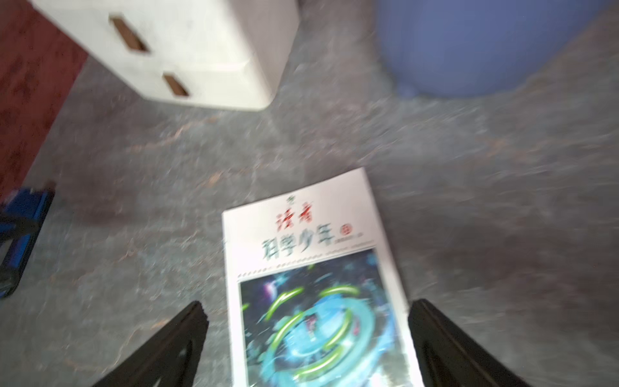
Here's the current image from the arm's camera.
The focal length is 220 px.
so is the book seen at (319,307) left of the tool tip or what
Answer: No.
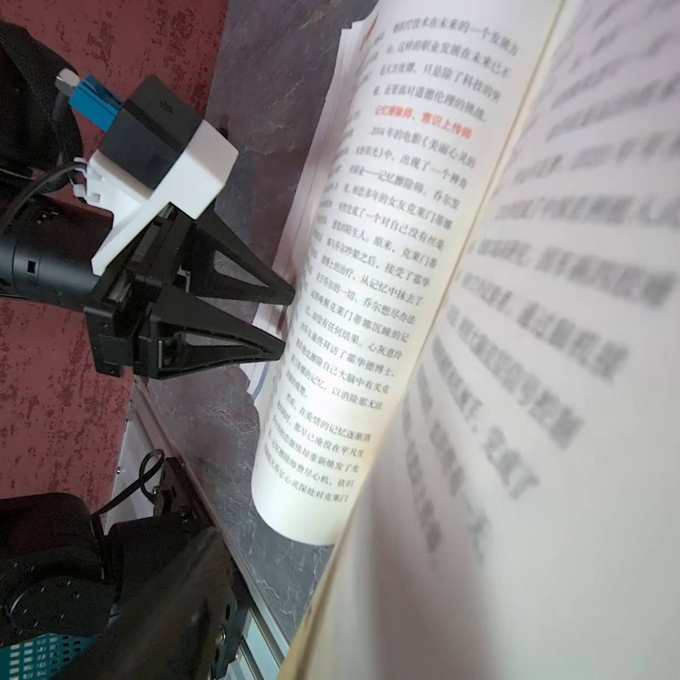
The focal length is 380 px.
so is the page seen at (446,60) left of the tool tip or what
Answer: No.
